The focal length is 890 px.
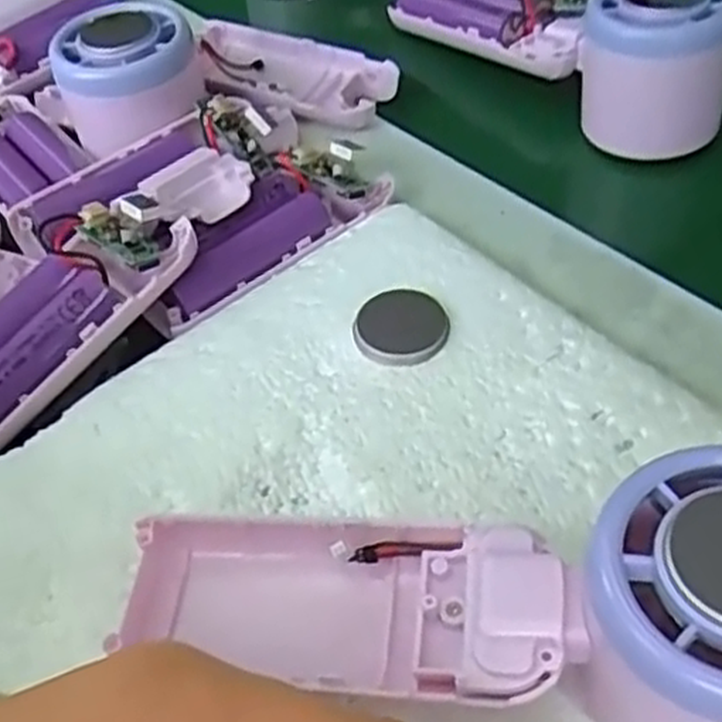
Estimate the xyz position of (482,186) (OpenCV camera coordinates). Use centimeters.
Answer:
(4.8, -6.9, 35.4)

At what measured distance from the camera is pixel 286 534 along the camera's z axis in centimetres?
22.1

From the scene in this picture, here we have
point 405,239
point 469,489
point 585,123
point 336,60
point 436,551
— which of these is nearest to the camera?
point 436,551

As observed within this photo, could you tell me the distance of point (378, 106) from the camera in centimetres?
38.0

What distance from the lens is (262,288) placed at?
30.8cm

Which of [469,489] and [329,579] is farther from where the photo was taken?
[469,489]

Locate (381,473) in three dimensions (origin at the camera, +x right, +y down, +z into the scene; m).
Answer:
(0.006, 0.033, 0.257)

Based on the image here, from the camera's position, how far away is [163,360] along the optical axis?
29.2 centimetres

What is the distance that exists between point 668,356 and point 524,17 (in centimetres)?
17.6

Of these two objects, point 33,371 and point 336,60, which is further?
point 336,60

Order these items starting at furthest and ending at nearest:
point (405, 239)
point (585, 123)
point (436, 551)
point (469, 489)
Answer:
1. point (585, 123)
2. point (405, 239)
3. point (469, 489)
4. point (436, 551)

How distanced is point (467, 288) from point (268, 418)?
0.080 m

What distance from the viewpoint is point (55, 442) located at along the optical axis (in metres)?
0.273

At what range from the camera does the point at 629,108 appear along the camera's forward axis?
345 mm

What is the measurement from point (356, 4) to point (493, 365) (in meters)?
0.296

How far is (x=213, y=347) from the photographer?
0.959ft

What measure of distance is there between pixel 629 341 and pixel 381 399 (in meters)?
0.090

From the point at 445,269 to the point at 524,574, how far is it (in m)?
0.131

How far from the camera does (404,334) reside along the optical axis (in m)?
0.286

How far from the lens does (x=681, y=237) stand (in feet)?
1.291

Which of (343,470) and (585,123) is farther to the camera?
(585,123)

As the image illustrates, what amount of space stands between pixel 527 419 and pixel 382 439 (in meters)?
0.043

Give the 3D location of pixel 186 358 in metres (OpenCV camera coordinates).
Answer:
(-0.057, -0.001, 0.291)
